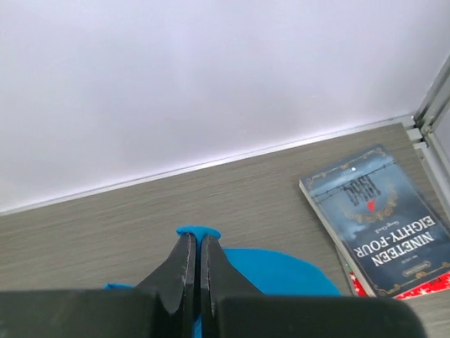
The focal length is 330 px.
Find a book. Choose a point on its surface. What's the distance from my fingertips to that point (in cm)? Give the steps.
Where the fingertips would meet: pixel (199, 241), depth: about 14.9 cm
Book: pixel (394, 240), depth: about 46.0 cm
Ahead = object depth - fingertip depth = 46.0 - 14.9 = 31.1 cm
Right of the fingertips: about 26.8 cm
Down from the fingertips: about 3.6 cm
Total distance = sqrt(ahead^2 + right^2 + down^2) = sqrt(31.1^2 + 26.8^2 + 3.6^2) = 41.2 cm
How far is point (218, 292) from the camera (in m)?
0.080
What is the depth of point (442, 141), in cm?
54.8
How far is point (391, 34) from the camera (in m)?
0.420
